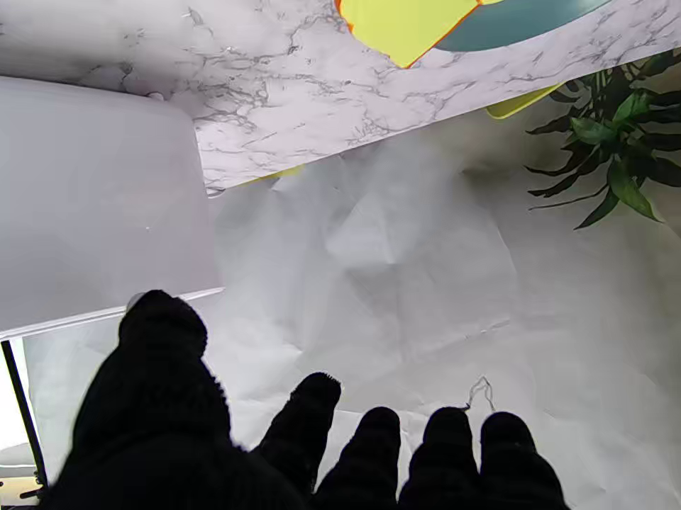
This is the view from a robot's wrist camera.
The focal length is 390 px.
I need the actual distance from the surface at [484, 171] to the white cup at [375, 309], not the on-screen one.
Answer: I don't see any white cup in this image.
At which pixel can you see a teal plate, and how far away, in inches?
Answer: [521, 21], 11.8 inches
